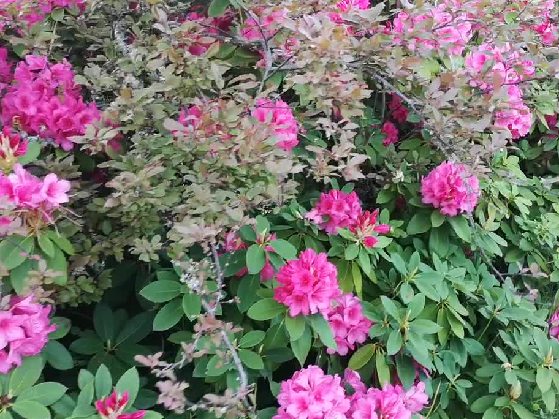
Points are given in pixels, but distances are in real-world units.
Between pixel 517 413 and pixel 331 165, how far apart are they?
1059 mm

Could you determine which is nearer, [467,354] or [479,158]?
[479,158]

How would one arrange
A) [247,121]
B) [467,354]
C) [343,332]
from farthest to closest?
[467,354] → [343,332] → [247,121]

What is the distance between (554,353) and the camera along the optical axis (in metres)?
1.87

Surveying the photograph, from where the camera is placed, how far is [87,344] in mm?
1694

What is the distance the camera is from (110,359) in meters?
1.69

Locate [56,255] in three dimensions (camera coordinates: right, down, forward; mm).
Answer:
(-513, 106, 1317)

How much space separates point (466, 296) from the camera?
78.5 inches

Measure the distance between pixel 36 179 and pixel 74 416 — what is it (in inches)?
20.5

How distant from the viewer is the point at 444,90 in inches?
69.9

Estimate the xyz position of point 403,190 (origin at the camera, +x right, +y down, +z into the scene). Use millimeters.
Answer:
(469, -73, 2058)

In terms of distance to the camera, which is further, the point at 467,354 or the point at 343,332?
the point at 467,354

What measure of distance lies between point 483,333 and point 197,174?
1285mm

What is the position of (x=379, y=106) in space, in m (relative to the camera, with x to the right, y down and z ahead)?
(0.41, -0.42, 2.23)

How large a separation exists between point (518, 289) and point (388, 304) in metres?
1.07

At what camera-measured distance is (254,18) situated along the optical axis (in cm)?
159

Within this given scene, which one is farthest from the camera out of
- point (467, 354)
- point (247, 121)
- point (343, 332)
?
point (467, 354)

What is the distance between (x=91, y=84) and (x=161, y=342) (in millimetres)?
860

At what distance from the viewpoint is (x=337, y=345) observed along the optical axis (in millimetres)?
1612

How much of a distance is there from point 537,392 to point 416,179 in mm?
871

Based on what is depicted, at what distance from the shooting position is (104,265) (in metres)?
1.77

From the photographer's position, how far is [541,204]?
2.54 m
